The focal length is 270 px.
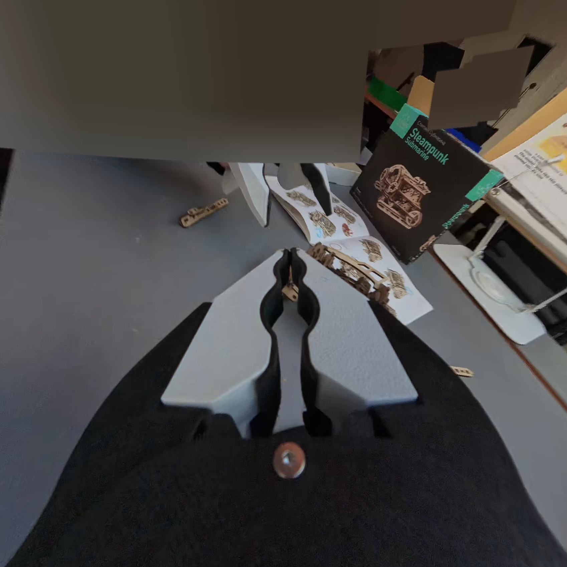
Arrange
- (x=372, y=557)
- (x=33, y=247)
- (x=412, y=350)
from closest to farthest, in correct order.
(x=372, y=557), (x=412, y=350), (x=33, y=247)

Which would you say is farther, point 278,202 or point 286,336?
point 278,202

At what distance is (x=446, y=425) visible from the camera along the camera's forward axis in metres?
0.06

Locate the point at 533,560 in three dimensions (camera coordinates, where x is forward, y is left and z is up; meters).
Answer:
(0.041, -0.037, -0.041)

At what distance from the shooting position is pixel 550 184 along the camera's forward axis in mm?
379

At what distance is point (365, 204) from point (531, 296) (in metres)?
1.15

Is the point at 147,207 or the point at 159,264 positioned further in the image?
the point at 147,207

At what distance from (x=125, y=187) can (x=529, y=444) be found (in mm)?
522

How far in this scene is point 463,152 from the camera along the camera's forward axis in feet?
1.11

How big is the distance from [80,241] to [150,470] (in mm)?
242

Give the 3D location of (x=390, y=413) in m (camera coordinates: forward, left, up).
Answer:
(0.062, -0.025, -0.029)

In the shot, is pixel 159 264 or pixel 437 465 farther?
pixel 159 264

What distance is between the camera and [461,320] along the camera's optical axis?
39.6cm

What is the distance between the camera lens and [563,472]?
0.948 ft

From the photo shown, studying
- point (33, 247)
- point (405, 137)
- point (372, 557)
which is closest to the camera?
point (372, 557)

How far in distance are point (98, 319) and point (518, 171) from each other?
58.2 centimetres

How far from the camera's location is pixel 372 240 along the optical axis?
0.42 meters

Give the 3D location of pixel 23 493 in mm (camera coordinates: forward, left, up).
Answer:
(137, 122, -98)

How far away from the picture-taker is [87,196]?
0.27 metres

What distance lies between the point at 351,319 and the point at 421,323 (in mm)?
311

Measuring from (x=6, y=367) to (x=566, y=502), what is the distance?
483mm

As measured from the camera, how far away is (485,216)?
1.52m

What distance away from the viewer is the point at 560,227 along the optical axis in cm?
36.3
